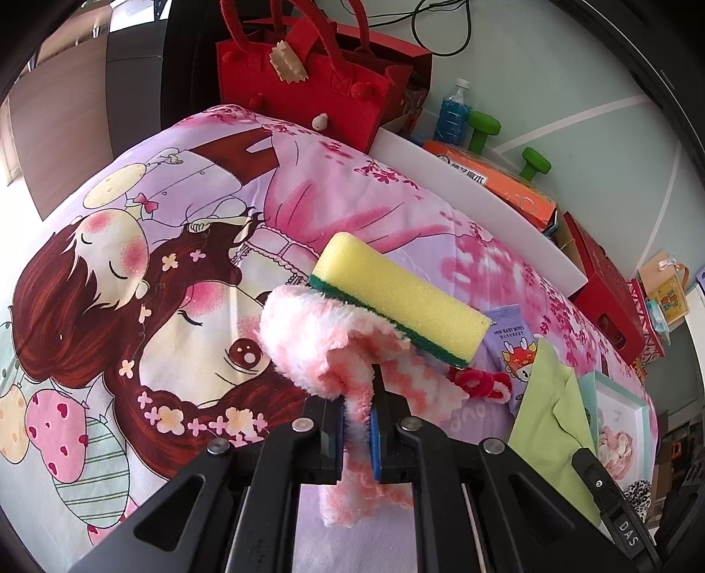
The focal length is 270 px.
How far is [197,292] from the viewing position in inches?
6.09

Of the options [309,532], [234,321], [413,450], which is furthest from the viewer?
[234,321]

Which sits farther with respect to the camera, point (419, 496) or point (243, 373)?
point (243, 373)

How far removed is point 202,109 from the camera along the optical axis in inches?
13.96

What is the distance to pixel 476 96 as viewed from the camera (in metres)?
0.427

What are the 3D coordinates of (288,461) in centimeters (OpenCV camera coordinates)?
(-1.6, 4.1, 6.0)

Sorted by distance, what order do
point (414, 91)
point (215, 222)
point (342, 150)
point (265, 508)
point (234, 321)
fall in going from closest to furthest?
point (265, 508)
point (234, 321)
point (215, 222)
point (342, 150)
point (414, 91)

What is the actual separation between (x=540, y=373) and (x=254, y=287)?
0.232m

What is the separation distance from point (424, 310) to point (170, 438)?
146 millimetres

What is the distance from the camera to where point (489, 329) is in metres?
0.213

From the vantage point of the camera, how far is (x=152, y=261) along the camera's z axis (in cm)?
14.9

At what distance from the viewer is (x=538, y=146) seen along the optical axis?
438 millimetres

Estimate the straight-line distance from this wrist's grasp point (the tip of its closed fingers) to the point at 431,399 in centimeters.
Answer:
4.6

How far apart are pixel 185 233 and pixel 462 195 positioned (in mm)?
337

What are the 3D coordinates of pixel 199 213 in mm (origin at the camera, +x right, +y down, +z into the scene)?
(-118, -70, 179)

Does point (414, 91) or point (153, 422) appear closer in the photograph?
point (153, 422)

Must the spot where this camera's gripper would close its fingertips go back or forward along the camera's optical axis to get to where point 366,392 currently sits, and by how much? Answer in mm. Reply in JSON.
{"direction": "back", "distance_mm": 38}

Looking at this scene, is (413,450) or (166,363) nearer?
(413,450)

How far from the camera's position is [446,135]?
1.583 ft

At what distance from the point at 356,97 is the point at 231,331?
0.299 m

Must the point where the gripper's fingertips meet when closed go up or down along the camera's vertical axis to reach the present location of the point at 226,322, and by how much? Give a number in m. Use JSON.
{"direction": "up", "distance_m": 0.023}

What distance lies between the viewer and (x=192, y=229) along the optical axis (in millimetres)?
171

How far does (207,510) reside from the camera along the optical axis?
41 millimetres

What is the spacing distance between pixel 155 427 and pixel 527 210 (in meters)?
0.455

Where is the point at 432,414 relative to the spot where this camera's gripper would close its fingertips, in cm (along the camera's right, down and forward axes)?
(4.5, 2.7, 0.5)

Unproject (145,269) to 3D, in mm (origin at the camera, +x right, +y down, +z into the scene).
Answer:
(-140, -23, 145)

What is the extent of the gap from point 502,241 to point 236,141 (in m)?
0.375
